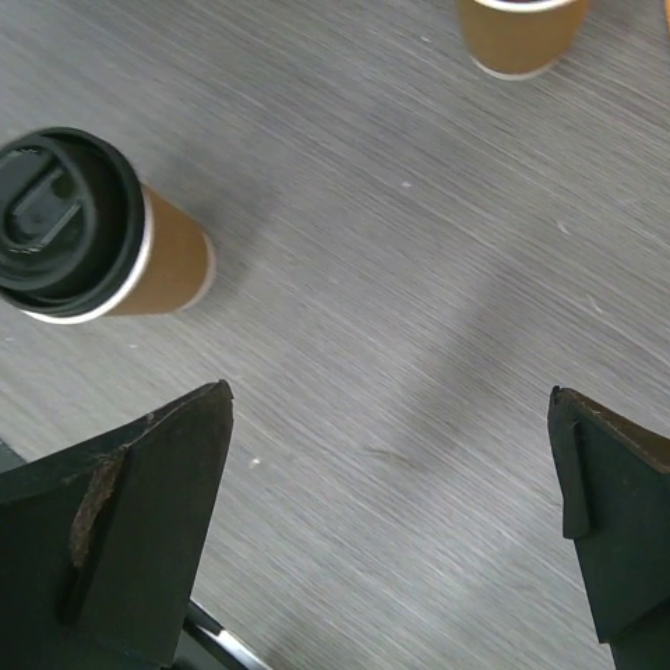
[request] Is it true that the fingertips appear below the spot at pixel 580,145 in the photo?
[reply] Yes.
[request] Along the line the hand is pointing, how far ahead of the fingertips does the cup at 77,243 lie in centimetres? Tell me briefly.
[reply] Something like 10.1 centimetres.
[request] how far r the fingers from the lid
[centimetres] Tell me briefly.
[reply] Something like 19.9 centimetres.
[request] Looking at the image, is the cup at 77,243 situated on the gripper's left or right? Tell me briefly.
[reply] My answer: left.
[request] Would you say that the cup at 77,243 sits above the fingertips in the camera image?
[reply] Yes.
